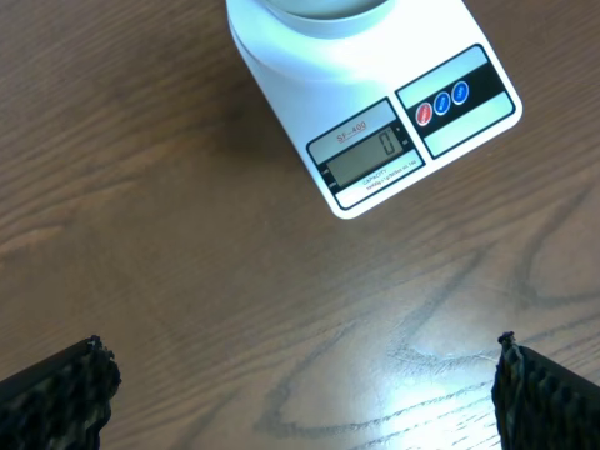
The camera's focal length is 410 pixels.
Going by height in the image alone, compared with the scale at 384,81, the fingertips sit lower.
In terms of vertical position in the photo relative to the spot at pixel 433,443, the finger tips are further up.
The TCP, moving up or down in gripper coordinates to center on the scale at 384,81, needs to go 0.04 metres up.
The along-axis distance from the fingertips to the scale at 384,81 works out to 0.23 metres.
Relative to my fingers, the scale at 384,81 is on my right.
